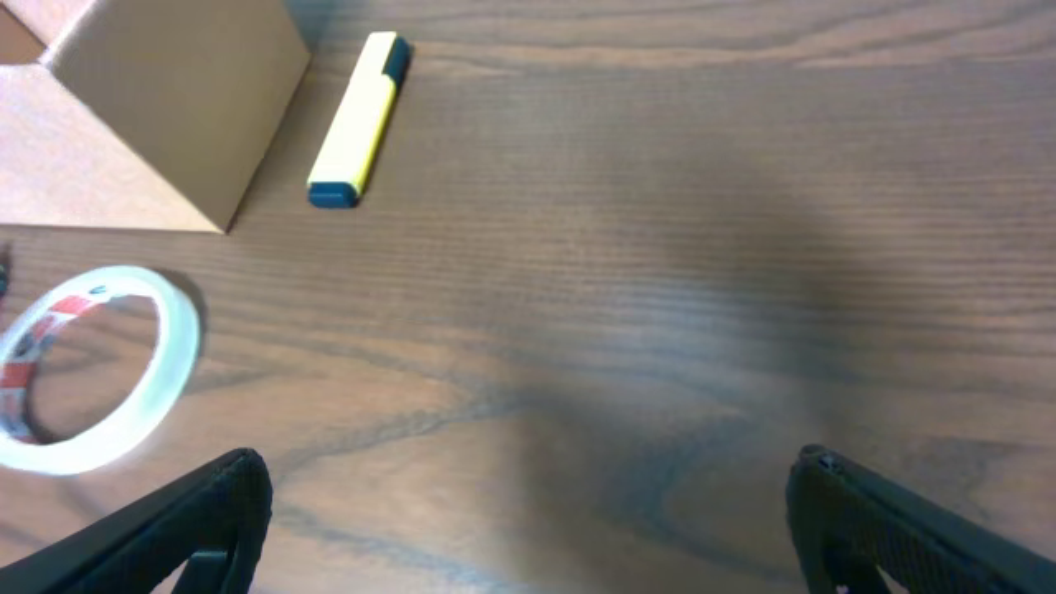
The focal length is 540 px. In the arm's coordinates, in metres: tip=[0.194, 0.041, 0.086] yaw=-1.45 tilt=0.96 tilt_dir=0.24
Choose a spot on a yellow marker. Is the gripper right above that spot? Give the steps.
Yellow marker: pixel (342, 162)
Where the gripper would land: (571, 543)
Gap right in the picture ≈ -0.106 m
Gap up in the picture ≈ 0.168 m
Picture right, in the arm's axes = (cos(yaw), sin(yaw)) = (cos(-1.45), sin(-1.45)) = (0.121, -0.993)
Picture up, in the arm's axes = (-sin(yaw), cos(yaw)) = (0.993, 0.121)
Move = gap right × picture right + gap up × picture up = -0.106 × (0.121, -0.993) + 0.168 × (0.993, 0.121) = (0.154, 0.126) m
New position = tip + move = (0.194, 0.041) + (0.154, 0.126) = (0.348, 0.167) m
Distance to move = √(0.154² + 0.126²) = 0.199 m
Lined up (within 0.02 m)? 0.199 ≥ 0.02, so no
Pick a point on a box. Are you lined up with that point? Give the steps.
Box: pixel (149, 83)
Where the gripper would land: (571, 543)
Gap right in the picture ≈ -0.152 m
Gap up in the picture ≈ 0.155 m
Picture right, in the arm's axes = (cos(yaw), sin(yaw)) = (cos(-1.45), sin(-1.45)) = (0.121, -0.993)
Picture up, in the arm's axes = (-sin(yaw), cos(yaw)) = (0.993, 0.121)
Move = gap right × picture right + gap up × picture up = -0.152 × (0.121, -0.993) + 0.155 × (0.993, 0.121) = (0.136, 0.170) m
New position = tip + move = (0.194, 0.041) + (0.136, 0.170) = (0.330, 0.211) m
Distance to move = √(0.136² + 0.170²) = 0.218 m
Lined up (within 0.02 m)? 0.218 ≥ 0.02, so no
